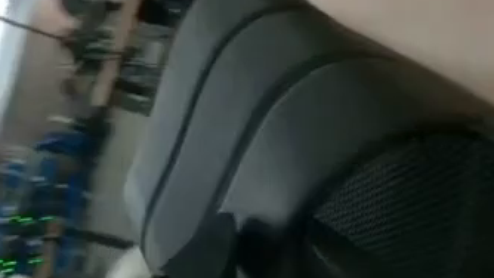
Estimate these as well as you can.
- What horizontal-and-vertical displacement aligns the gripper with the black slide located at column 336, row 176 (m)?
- Right 0.011 metres and up 0.020 metres.
